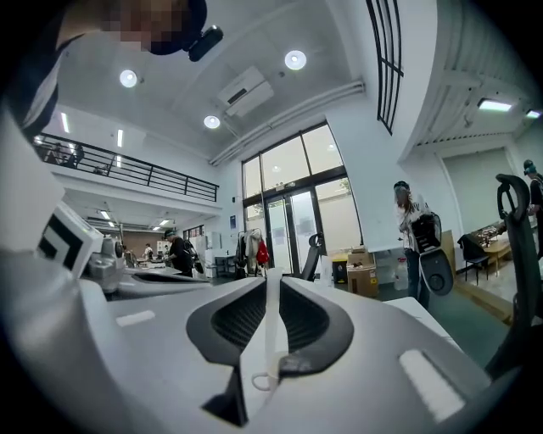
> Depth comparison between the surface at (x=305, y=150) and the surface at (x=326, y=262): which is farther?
Checking the surface at (x=305, y=150) against the surface at (x=326, y=262), the farther from the camera turns out to be the surface at (x=305, y=150).
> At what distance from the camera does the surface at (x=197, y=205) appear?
The surface at (x=197, y=205) has a depth from the camera of 4.24 m.
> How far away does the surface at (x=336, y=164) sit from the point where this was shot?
The surface at (x=336, y=164) has a depth from the camera of 3.03 m.
